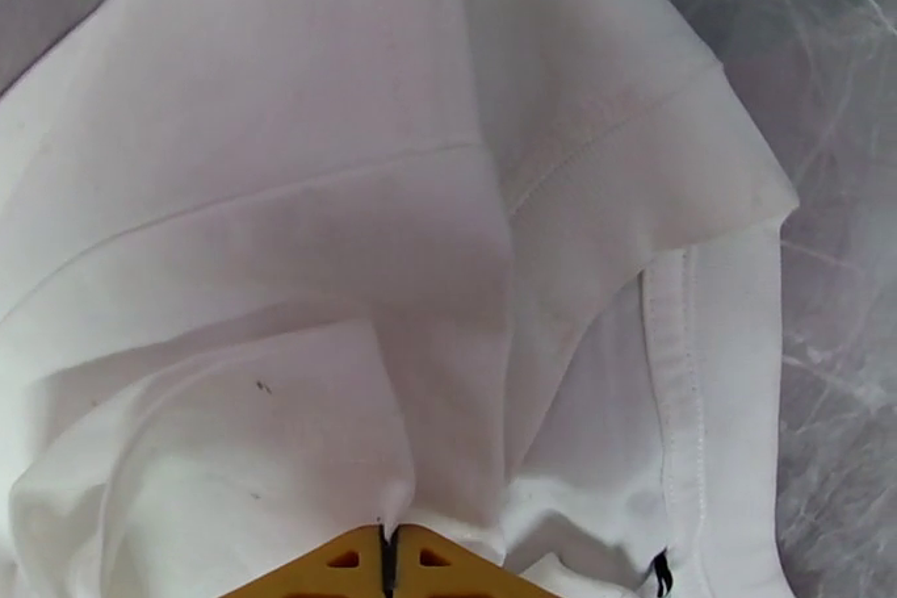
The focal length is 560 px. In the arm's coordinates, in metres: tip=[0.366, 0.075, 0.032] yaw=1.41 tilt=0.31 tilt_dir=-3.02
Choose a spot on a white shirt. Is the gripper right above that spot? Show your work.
White shirt: pixel (384, 214)
Spot straight below the gripper: (403, 520)
Gap right in the picture ≈ -0.004 m
Gap up in the picture ≈ 0.057 m
Picture right, in the arm's axes = (cos(yaw), sin(yaw)) = (cos(1.41), sin(1.41)) = (0.160, 0.987)
Picture up, in the arm's axes = (-sin(yaw), cos(yaw)) = (-0.987, 0.160)
Move = gap right × picture right + gap up × picture up = -0.004 × (0.160, 0.987) + 0.057 × (-0.987, 0.160) = (-0.057, 0.005) m
Goal = tip + move = (0.366, 0.075) + (-0.057, 0.005) = (0.309, 0.080) m
Length of the move = √((-0.057)² + 0.005²) = 0.057 m
Lined up (within 0.02 m)? 0.057 ≥ 0.02, so no
